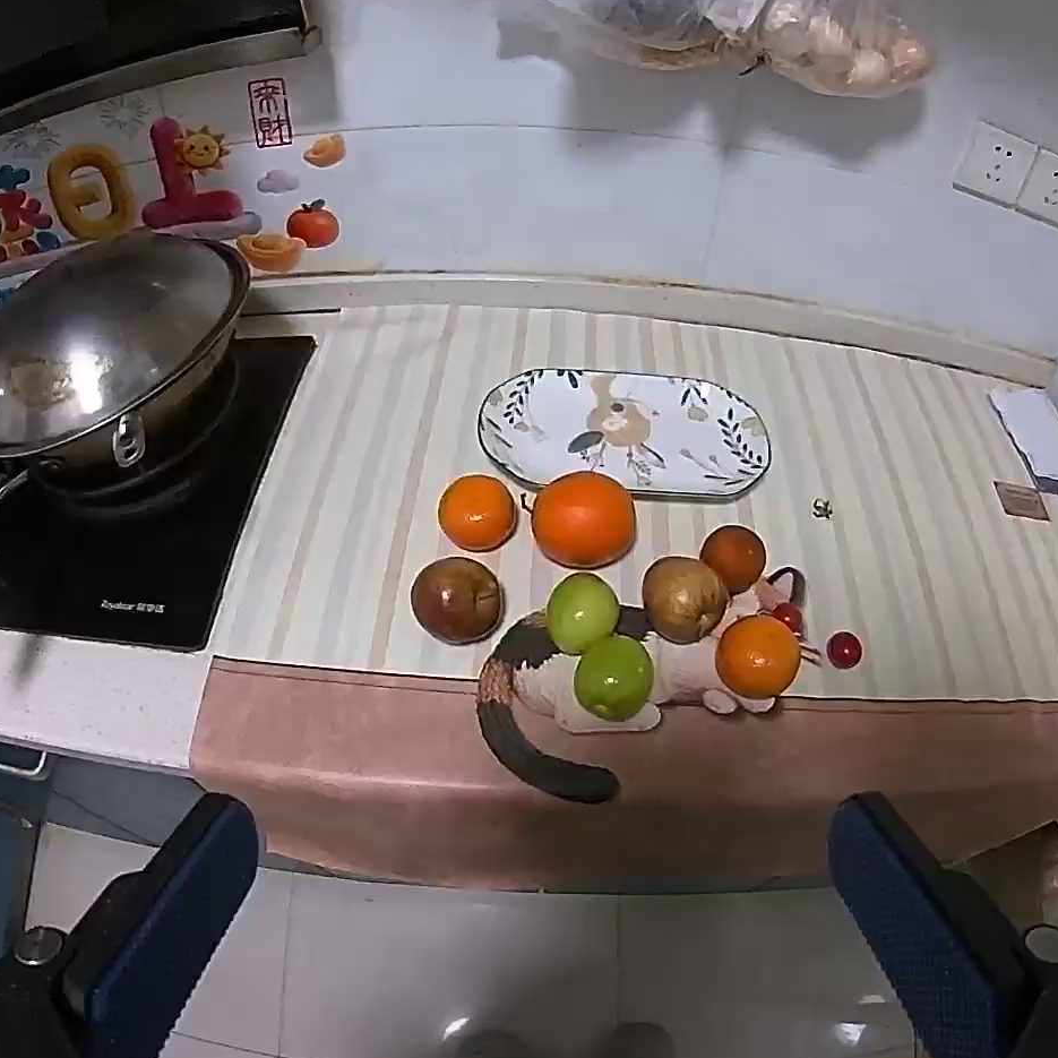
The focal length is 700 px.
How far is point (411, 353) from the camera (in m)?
0.726
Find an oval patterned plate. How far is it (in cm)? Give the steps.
Position in the image: (664, 436)
Endpoints: (479, 420), (770, 445)
Span in the image = sqrt((770 - 479)^2 + (445 - 420)^2) = 292 px
Actual span: about 28.2 cm
Distance from the camera = focal length * actual span / span in the image = 700 * 28.2 / 292 = 67.6 cm
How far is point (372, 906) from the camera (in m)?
1.134
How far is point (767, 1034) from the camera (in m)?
1.023
